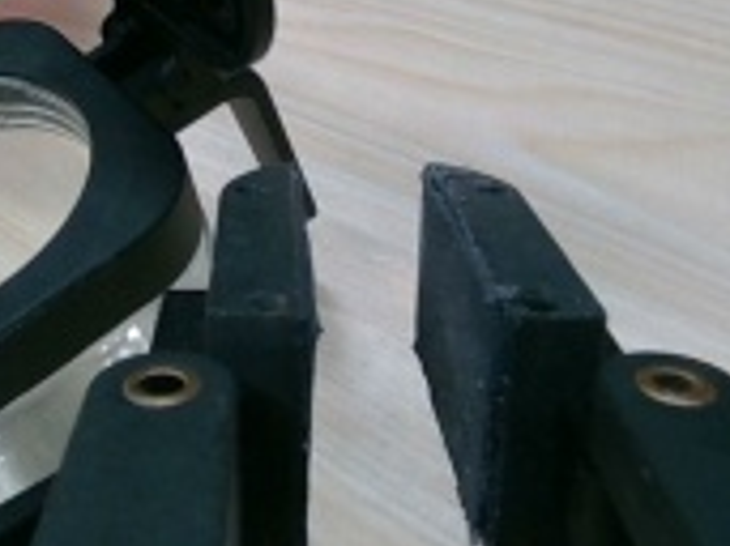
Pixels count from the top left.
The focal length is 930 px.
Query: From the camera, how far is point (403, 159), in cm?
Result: 25.1 centimetres.
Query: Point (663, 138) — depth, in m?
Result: 0.246 metres.
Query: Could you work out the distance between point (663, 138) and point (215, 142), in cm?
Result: 12.2 centimetres.
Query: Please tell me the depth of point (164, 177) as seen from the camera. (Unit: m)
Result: 0.143 metres.
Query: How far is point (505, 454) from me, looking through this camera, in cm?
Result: 8.1 centimetres.
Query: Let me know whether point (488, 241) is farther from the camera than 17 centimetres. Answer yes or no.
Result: No.
